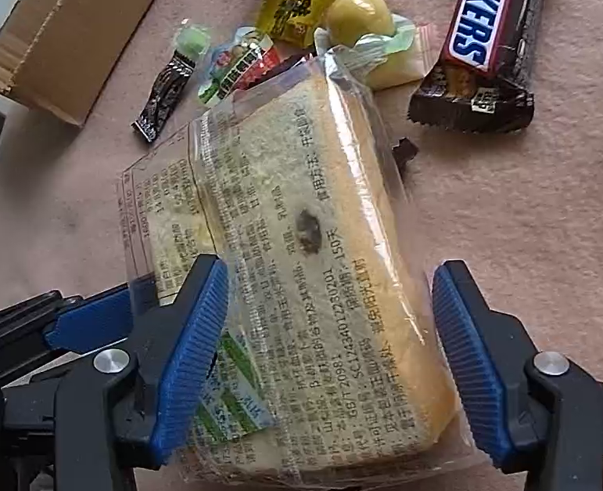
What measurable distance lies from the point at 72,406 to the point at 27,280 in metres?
0.264

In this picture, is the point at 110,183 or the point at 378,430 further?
the point at 110,183

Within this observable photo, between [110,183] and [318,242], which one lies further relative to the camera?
[110,183]

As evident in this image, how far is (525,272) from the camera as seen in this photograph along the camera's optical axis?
0.420ft

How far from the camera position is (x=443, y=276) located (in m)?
0.109

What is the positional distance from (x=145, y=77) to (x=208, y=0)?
0.203 ft

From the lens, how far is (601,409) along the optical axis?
0.066 metres

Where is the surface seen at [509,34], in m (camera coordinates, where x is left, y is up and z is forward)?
(-0.065, 0.063, 0.129)

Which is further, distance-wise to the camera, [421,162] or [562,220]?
[421,162]

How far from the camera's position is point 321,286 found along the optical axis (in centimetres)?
11.7

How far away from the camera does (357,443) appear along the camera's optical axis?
0.359 feet

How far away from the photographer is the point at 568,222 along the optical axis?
4.86 inches

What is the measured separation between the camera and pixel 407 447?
0.343 ft

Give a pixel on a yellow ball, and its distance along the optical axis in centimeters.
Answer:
(358, 15), 16.1 centimeters

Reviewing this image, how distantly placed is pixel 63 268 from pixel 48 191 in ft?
0.255

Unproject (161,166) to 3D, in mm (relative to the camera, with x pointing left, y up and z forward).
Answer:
(46, 25, 154)

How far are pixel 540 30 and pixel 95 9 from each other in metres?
0.274

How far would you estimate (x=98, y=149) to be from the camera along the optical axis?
285 mm
